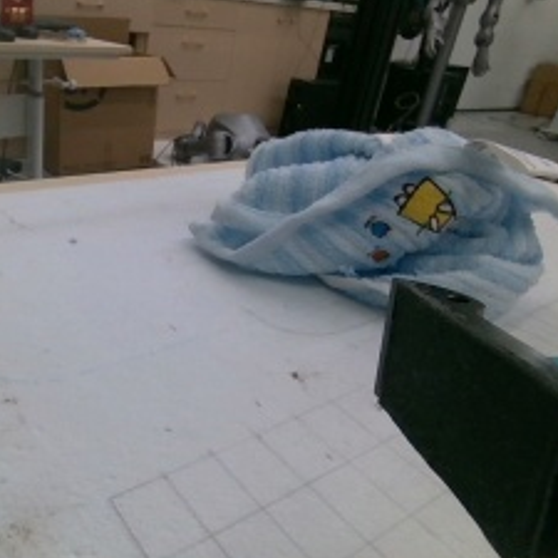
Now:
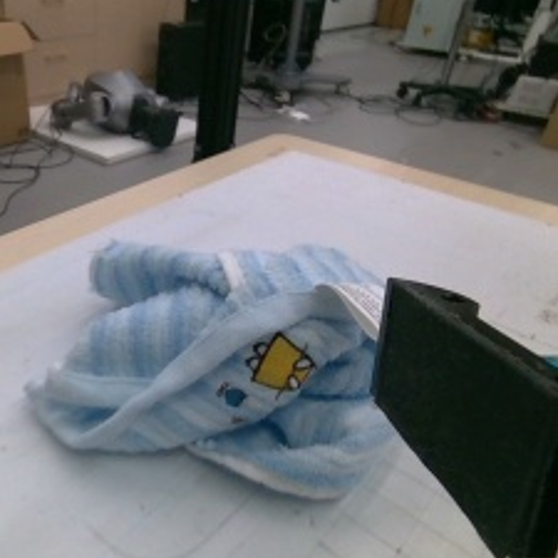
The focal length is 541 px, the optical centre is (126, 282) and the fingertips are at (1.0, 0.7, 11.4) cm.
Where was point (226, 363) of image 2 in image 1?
[377, 197]
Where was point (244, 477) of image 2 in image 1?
[375, 303]
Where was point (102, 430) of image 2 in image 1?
[257, 243]
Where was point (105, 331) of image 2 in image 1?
[269, 177]
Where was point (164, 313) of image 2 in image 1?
[323, 168]
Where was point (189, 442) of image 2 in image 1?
[330, 272]
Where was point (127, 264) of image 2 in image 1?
[286, 143]
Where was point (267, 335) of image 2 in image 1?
[417, 173]
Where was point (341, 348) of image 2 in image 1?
[482, 201]
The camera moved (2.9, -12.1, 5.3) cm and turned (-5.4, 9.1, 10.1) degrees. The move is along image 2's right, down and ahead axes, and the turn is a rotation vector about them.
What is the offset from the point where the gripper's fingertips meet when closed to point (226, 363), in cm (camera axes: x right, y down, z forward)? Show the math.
In image 1: (377, 197)
Lens distortion: small
Without the rotation = (377, 197) rotated by (5.4, -9.1, -10.1) degrees = (262, 116)
Shift in y = 116 - 363 = -247 px
Pixels from centre = 116 - 282 = -166 px
Depth = (focal length * move down - pixels from centre * move ahead) / shift = (541 * (-12.1) - (-166) * 5.3) / (-247) = (-6546.1 - (-879.8)) / (-247) = -5666.3 / (-247) = 22.9 cm
Right of the camera = (x - centre x) * depth / focal length = (226 - 126) * 22.9 / 541 = 4.2 cm
Down from the camera = (y - centre y) * depth / focal length = (363 - 282) * 22.9 / 541 = 3.4 cm
Offset = (right, down, depth) - fingertips = (4.2, 3.4, 22.9) - (1.0, 0.7, 11.4) = (3.2, 2.7, 11.5) cm
Between the fingers? no
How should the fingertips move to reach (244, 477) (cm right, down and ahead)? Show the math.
In image 1: (375, 303)
Lens distortion: small
Without the rotation = (375, 303) rotated by (5.4, -9.1, -10.1) degrees = (274, 218)
Shift in y = 218 - 477 = -259 px
Pixels from centre = 218 - 282 = -64 px
Depth = (focal length * move down - pixels from centre * move ahead) / shift = (541 * (-12.1) - (-64) * 5.3) / (-259) = (-6546.1 - (-339.2)) / (-259) = -6206.9 / (-259) = 24.0 cm
Right of the camera = (x - centre x) * depth / focal length = (244 - 126) * 24.0 / 541 = 5.2 cm
Down from the camera = (y - centre y) * depth / focal length = (477 - 282) * 24.0 / 541 = 8.7 cm
Offset = (right, down, depth) - fingertips = (5.2, 8.7, 24.0) - (1.0, 0.7, 11.4) = (4.2, 8.0, 12.6) cm
Between the fingers? no
